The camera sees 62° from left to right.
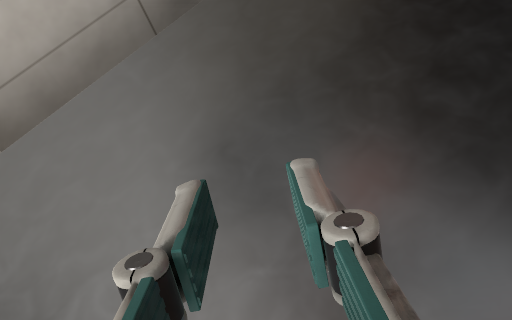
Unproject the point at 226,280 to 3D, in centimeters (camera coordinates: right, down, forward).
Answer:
(-3.4, 14.0, 49.1)

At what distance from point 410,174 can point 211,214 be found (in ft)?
1.291

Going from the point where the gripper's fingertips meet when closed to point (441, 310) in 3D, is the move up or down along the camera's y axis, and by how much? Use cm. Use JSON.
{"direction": "down", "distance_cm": 12.7}

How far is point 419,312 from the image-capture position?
0.421m

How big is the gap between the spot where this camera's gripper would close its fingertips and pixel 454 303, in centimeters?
33.9

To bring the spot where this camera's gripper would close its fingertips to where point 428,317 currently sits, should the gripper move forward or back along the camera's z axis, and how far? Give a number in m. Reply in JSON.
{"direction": "forward", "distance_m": 0.245}

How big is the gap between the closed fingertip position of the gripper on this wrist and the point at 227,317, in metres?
0.331

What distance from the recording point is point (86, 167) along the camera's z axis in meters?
0.659

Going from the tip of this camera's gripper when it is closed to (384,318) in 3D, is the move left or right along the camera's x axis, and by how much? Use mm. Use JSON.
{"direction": "right", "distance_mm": 28}

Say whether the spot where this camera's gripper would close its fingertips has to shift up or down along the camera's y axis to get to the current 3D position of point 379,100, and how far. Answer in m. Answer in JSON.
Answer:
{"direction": "up", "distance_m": 0.106}

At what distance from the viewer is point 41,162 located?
0.692m

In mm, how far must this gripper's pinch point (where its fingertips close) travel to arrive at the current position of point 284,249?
338

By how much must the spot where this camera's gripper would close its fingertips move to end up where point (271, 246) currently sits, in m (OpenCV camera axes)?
(0.020, 0.081, 0.332)

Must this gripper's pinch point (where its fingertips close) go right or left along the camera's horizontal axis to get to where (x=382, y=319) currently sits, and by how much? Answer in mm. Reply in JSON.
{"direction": "right", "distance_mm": 28}

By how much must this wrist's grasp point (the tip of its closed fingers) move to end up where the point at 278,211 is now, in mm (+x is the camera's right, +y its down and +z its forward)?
(30, 43, 358)

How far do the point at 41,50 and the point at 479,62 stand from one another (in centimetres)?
94.6

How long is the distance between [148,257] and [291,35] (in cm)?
66.0

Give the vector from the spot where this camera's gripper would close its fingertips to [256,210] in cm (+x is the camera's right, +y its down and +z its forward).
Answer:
(0.3, 4.3, 36.7)

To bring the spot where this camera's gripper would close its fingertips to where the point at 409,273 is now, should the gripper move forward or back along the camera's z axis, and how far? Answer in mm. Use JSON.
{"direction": "forward", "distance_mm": 275}

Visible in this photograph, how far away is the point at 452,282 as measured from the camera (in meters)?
0.430
